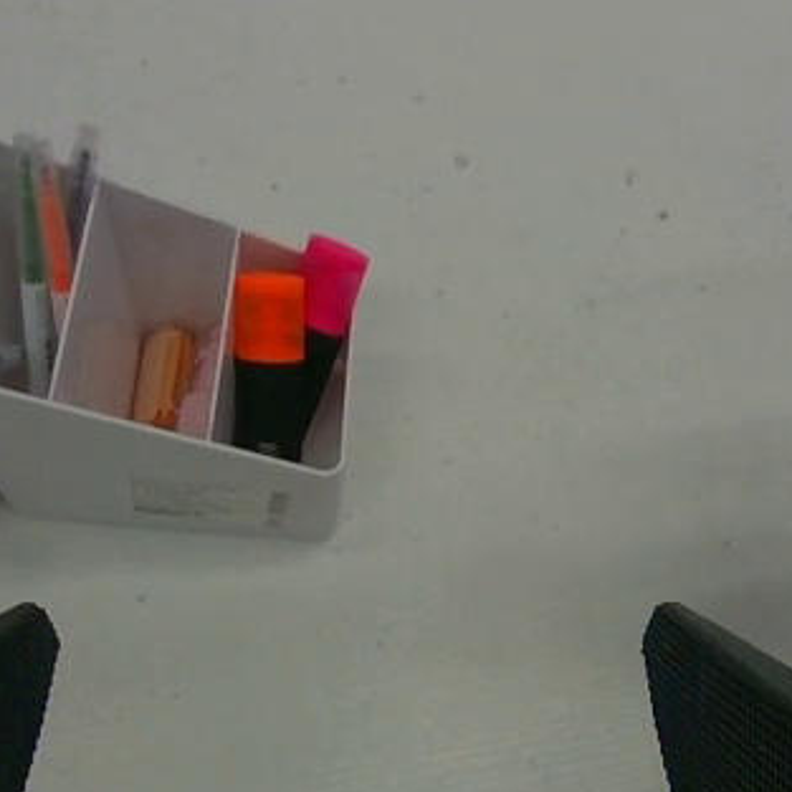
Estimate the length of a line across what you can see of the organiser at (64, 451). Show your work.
True size ~ 13.6 cm
Edge pixels: (74, 520), (185, 210)
Size in the image = sqrt((185 - 74)**2 + (520 - 210)**2) = 329 px
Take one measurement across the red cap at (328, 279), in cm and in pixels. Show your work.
True size ~ 3.5 cm
Edge pixels: (313, 330), (340, 243)
Size in the image = sqrt((340 - 313)**2 + (330 - 243)**2) = 91 px
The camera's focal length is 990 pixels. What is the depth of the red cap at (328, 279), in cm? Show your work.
Distance from the camera = focal length * true size / size in the image = 990 * 3.5 / 91 = 38.1 cm
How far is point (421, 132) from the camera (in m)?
0.52
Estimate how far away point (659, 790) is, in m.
0.40
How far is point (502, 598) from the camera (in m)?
0.43
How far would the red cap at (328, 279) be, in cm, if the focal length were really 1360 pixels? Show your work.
Distance from the camera = focal length * true size / size in the image = 1360 * 3.5 / 91 = 52.3 cm
